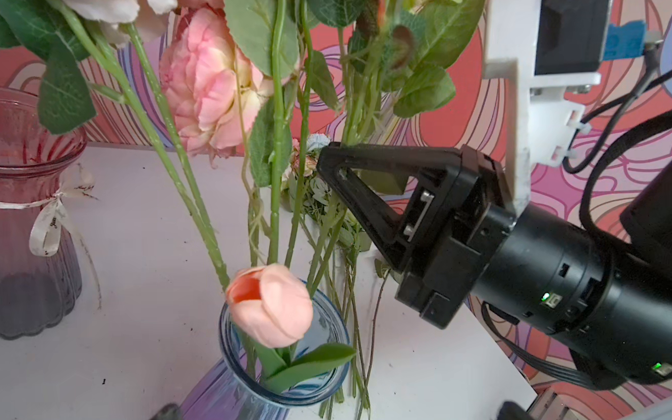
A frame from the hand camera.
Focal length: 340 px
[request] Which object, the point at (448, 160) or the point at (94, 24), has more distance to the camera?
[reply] The point at (448, 160).
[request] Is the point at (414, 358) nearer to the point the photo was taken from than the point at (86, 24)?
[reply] No.
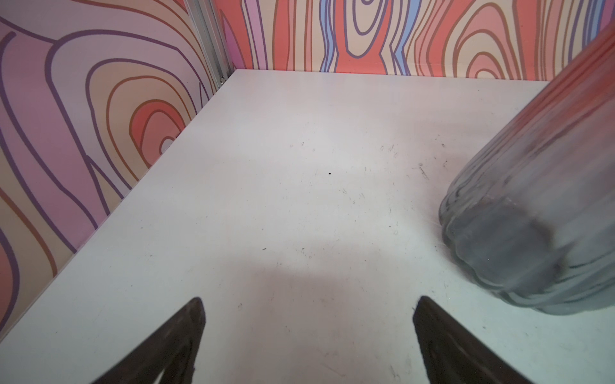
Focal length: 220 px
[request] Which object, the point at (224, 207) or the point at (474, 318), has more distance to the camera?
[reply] The point at (224, 207).
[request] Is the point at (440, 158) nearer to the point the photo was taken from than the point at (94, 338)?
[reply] No.
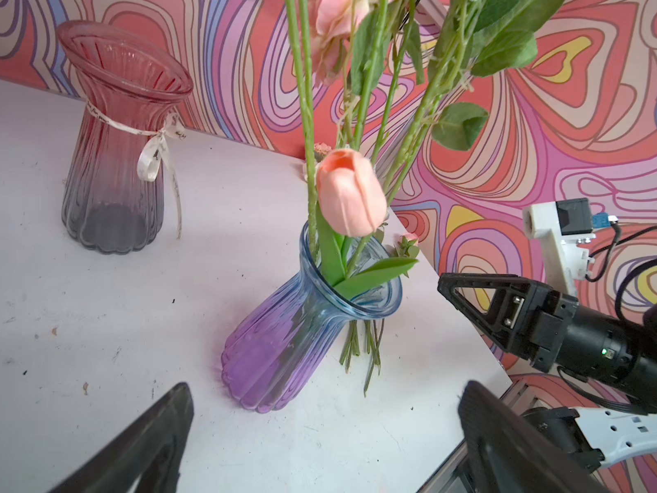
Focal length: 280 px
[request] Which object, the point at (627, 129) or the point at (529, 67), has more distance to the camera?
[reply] The point at (529, 67).
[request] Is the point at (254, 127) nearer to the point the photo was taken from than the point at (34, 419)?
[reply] No.
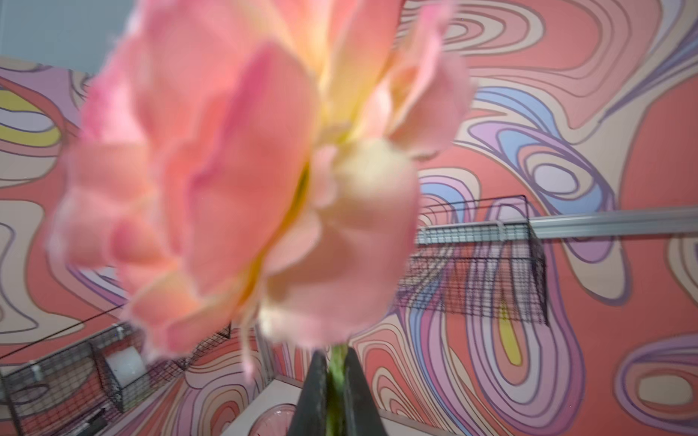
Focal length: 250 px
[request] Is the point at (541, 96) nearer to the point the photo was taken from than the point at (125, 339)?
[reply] Yes.
